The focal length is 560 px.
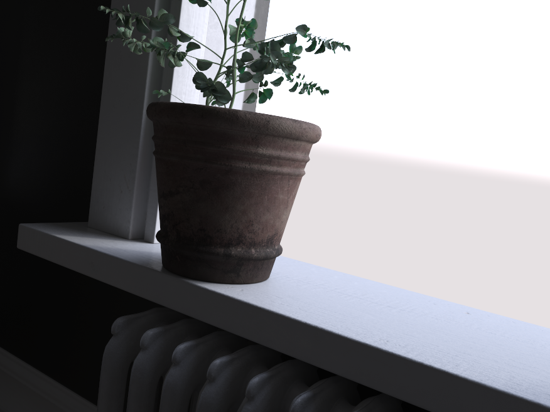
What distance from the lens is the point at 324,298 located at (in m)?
1.12

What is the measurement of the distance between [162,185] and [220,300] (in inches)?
10.5

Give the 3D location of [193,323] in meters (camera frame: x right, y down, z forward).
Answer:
(-0.17, 0.24, 1.15)

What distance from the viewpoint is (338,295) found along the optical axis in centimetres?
116

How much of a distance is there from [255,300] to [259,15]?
105 centimetres

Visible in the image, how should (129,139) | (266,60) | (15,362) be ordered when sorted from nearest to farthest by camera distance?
1. (266,60)
2. (129,139)
3. (15,362)

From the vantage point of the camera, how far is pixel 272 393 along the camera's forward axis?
0.93m

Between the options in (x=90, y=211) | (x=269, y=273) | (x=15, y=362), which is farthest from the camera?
(x=15, y=362)

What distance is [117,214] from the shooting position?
1.47 meters

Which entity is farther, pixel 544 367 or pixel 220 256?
pixel 220 256

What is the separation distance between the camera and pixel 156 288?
1.15 metres

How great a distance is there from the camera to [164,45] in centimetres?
126

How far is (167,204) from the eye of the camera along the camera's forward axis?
1120 millimetres

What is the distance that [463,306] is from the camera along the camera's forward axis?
3.94ft

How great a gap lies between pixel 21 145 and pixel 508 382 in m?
1.81

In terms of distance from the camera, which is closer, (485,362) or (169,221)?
(485,362)

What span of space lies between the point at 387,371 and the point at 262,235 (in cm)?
39

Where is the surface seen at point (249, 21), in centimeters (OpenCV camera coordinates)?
(-6, -41, 124)

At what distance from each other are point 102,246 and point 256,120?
0.54 meters

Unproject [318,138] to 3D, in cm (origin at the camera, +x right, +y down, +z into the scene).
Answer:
(9, -14, 115)

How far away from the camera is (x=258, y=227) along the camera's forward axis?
111 cm

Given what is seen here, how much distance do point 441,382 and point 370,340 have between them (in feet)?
0.43

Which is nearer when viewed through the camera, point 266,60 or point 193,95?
point 266,60
